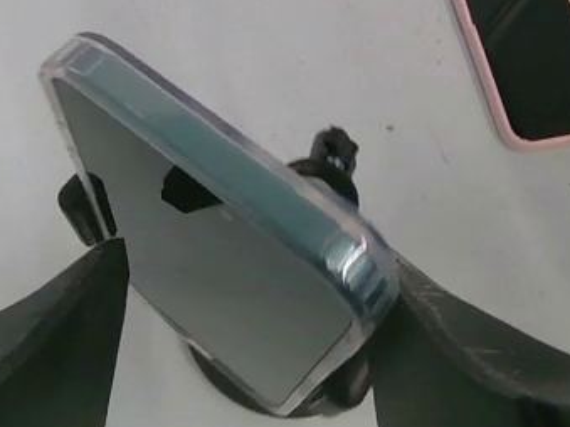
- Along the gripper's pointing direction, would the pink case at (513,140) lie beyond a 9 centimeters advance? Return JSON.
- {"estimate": true}
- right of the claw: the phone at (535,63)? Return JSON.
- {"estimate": true}
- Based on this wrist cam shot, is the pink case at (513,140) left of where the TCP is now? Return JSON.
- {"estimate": false}
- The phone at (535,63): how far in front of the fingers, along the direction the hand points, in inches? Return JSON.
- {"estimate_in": 8.8}
